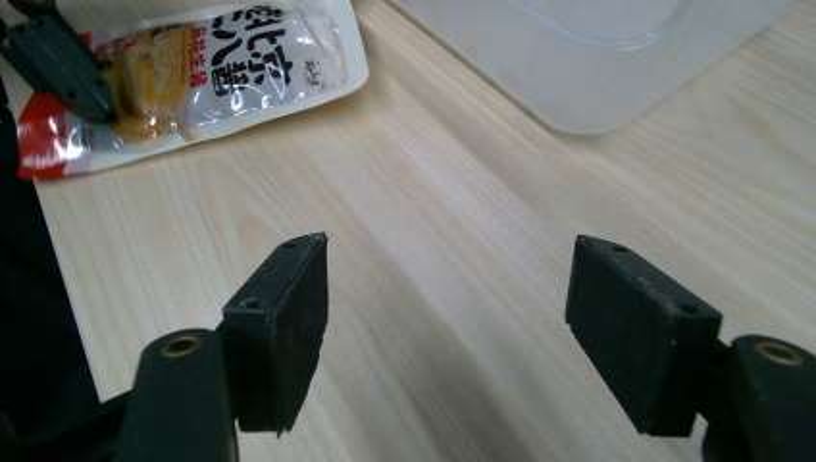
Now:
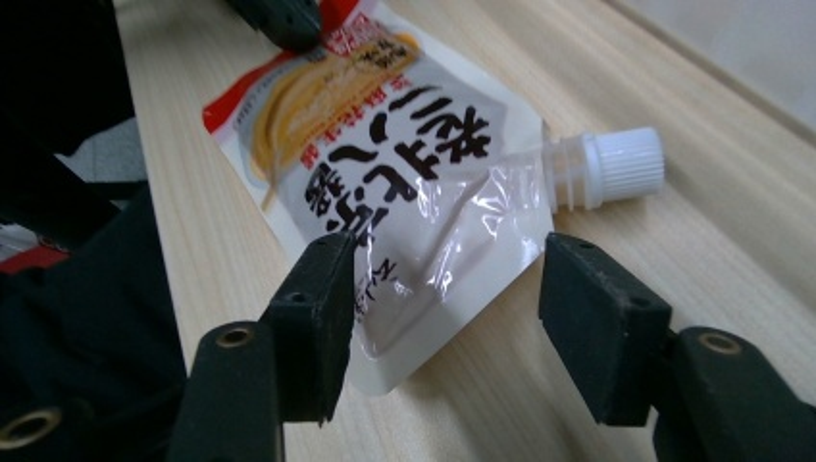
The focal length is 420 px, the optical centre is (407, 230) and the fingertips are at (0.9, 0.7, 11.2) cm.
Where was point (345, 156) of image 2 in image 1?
[225, 54]
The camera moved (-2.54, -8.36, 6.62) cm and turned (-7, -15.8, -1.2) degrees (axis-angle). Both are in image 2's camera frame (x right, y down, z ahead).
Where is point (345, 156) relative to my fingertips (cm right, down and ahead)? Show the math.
Same point in image 1: (225, 54)
Lens distortion: small
Without the rotation = (225, 54) rotated by (7, 15.8, 1.2) degrees = (348, 4)
Parallax in y = 4 − 156 = -152 px
Pixels from centre = 4 − 230 = -226 px
Depth = (focal length × move down − pixels from centre × move ahead) ÷ parallax = (420 × (-8.36) − (-226) × 6.62) ÷ (-152) = (-3511.2 − (-1496.12)) ÷ (-152) = -2015.08 ÷ (-152) = 13.3 cm
Right of the camera = (x − centre x) × depth ÷ focal length = (345 − 407) × 13.3 ÷ 420 = -2.0 cm
Down from the camera = (y − centre y) × depth ÷ focal length = (156 − 230) × 13.3 ÷ 420 = -2.3 cm
Offset = (right, down, depth) − fingertips = (-2.0, -2.3, 13.3) − (0.9, 0.7, 11.2) = (-2.9, -3.0, 2.1) cm
Between the fingers? no
